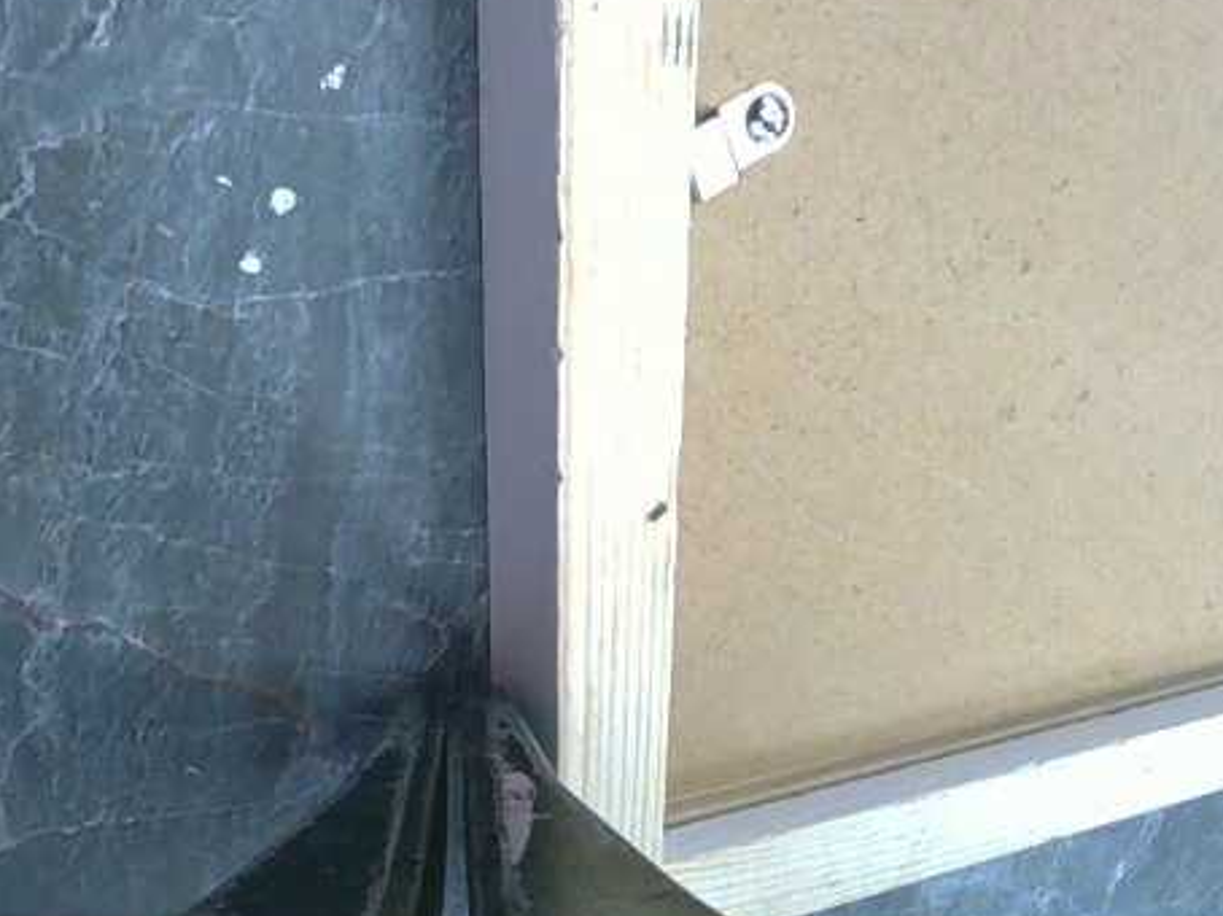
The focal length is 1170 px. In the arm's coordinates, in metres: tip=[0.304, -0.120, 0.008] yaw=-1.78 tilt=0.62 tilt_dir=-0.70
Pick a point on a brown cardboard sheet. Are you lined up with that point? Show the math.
Brown cardboard sheet: at (1140, 348)
Spot straight below the gripper: (445, 705)
Gap right in the image ≈ 0.106 m
Gap up in the image ≈ 0.041 m
Image right, in the arm's axes = (cos(yaw), sin(yaw)) = (cos(-1.78), sin(-1.78)) = (-0.208, -0.978)
Image up, in the arm's axes = (-sin(yaw), cos(yaw)) = (0.978, -0.208)
Move = gap right × image right + gap up × image up = 0.106 × (-0.208, -0.978) + 0.041 × (0.978, -0.208) = (0.018, -0.112) m
Goal = tip + move = (0.304, -0.120) + (0.018, -0.112) = (0.322, -0.232) m
Distance to move = √(0.018² + (-0.112)²) = 0.113 m
Lined up (within 0.02 m)? 0.113 ≥ 0.02, so no
